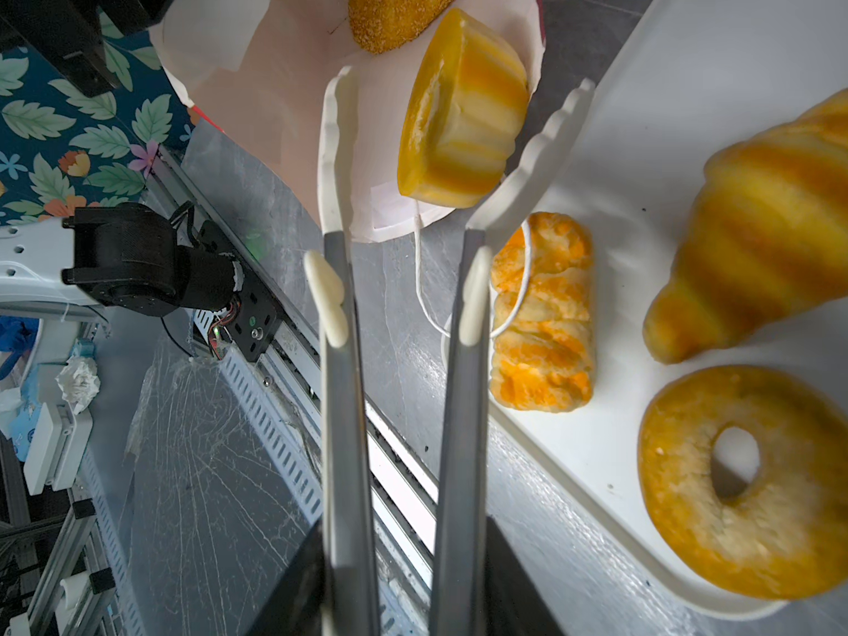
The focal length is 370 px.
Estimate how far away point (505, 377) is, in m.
0.225
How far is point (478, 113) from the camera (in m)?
0.181
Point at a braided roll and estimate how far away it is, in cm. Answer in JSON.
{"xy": [543, 311], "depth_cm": 21.2}
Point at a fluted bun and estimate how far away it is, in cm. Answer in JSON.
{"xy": [464, 110], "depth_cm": 17.7}
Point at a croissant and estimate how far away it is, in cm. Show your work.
Pixel: (790, 213)
Edges: (750, 139), (819, 305)
Apparent span = √((819 - 750)² + (305 - 139)²) = 180 px
True span ≈ 7.7 cm
Distance from the camera = focal length × true span / apparent span = 370 × 7.7 / 180 = 15.8 cm
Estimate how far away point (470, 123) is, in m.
0.181
